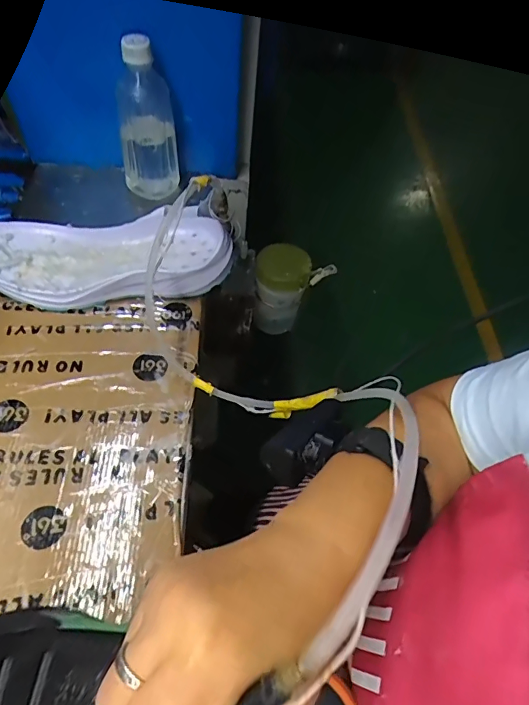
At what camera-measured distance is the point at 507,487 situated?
21.9cm

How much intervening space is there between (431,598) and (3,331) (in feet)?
1.466

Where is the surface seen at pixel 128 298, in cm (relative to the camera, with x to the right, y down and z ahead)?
(-14.6, -5.8, 48.3)

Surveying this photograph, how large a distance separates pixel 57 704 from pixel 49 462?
0.671 feet

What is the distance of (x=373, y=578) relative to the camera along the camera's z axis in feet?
0.516

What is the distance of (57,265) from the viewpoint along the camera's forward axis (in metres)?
0.490

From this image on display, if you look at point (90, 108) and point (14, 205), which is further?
point (14, 205)

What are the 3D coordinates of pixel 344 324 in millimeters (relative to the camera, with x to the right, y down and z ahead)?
(304, -107, 1708)

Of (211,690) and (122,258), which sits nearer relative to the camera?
(211,690)

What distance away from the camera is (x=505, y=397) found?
0.274m

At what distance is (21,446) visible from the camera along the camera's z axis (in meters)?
0.398

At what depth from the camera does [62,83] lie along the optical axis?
1.750 feet

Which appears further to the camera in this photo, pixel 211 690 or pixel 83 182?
pixel 83 182

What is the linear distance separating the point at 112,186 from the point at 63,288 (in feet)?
0.674

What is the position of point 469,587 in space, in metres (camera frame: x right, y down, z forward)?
(0.095, 0.109, 0.209)

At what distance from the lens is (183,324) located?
1.601 feet

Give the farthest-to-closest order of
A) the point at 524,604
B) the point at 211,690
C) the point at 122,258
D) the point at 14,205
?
the point at 14,205 > the point at 122,258 > the point at 524,604 > the point at 211,690

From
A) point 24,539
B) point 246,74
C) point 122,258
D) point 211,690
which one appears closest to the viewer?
point 211,690

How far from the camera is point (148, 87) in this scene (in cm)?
49.6

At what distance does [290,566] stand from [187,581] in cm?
4.4

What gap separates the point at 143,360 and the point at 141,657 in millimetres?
323

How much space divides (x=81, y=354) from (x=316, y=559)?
1.117ft

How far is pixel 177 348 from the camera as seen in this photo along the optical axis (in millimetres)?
469
